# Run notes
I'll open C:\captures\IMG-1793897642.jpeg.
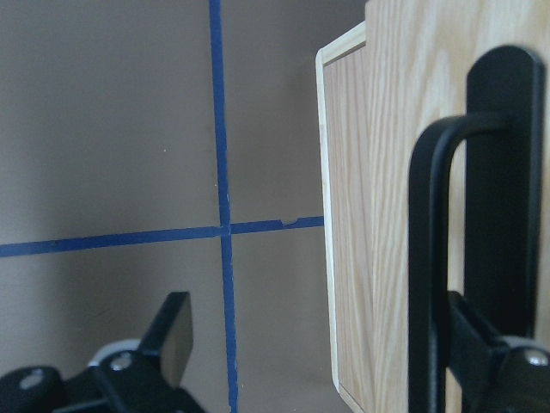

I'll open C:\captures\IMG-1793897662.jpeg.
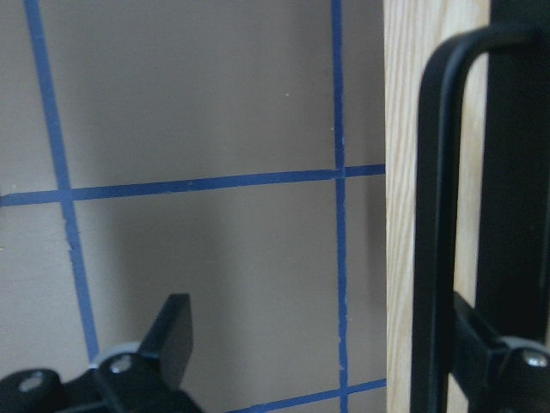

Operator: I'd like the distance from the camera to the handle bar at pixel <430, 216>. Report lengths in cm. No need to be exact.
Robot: 12 centimeters
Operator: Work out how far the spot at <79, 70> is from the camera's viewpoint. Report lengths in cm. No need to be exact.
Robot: 34 centimeters
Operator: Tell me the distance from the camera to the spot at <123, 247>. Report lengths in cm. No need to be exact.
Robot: 37 centimeters
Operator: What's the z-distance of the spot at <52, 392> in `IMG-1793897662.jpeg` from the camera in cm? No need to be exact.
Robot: 9 centimeters
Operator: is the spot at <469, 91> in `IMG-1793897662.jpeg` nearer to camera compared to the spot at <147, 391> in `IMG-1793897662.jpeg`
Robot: no
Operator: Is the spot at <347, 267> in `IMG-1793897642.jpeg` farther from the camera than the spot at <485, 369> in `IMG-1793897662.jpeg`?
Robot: yes
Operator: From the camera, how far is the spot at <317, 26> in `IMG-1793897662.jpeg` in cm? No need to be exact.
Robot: 38 centimeters
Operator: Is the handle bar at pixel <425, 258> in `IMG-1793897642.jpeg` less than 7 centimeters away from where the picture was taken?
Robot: no
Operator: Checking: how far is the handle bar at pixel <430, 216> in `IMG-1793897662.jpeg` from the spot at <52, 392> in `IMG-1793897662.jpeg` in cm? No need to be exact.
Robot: 11 centimeters
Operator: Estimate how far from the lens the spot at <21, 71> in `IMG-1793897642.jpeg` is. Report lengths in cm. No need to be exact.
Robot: 31 centimeters
